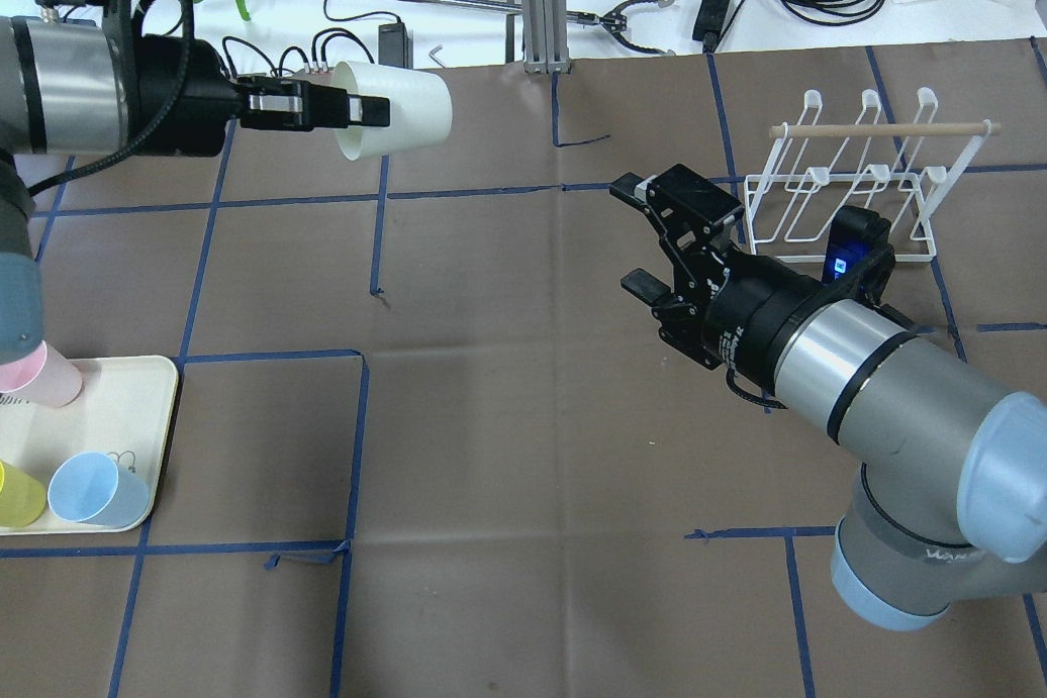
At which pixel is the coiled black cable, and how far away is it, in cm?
(824, 8), 120.4 cm
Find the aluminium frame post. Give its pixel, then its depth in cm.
(545, 46), 102.6 cm
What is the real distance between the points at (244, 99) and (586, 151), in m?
0.62
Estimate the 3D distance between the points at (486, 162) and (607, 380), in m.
0.37
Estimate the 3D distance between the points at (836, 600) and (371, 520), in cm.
51.3
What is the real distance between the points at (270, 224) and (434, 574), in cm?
54.1
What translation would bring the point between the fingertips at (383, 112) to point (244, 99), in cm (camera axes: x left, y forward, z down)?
6.8, -9.9, 2.5
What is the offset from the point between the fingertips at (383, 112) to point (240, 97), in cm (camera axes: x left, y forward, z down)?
7.0, -10.0, 2.5
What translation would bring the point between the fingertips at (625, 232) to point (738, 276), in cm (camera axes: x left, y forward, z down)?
-5.8, -10.5, 4.5
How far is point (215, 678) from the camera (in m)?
0.75
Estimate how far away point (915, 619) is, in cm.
43.9
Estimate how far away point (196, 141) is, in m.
0.46
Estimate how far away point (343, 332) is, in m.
0.91
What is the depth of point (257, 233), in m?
0.98
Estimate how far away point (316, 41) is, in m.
1.18
